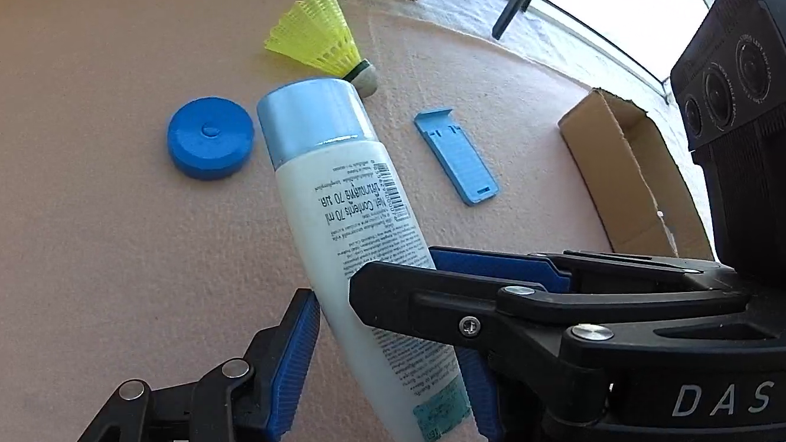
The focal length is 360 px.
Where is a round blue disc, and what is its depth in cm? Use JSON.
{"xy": [210, 132], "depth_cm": 17.6}
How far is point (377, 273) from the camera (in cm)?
9.8
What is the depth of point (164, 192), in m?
0.164
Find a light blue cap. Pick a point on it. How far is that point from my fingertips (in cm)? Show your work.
Where the fingertips would meet: pixel (384, 297), depth ≈ 13.1 cm
Light blue cap: pixel (302, 116), depth ≈ 12.1 cm
Ahead = object depth - fingertip depth = 12.1 - 13.1 = -1.0 cm
Right of the fingertips ≈ -2.8 cm
Down from the fingertips ≈ -6.5 cm
Total distance = √(ahead² + right² + down²) = √((-1.0)² + (-2.8)² + (-6.5)²) = 7.1 cm
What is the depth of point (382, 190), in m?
0.121
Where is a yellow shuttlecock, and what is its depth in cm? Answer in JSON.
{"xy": [312, 33], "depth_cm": 20.6}
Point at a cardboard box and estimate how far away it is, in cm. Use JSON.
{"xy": [640, 193], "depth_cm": 27.6}
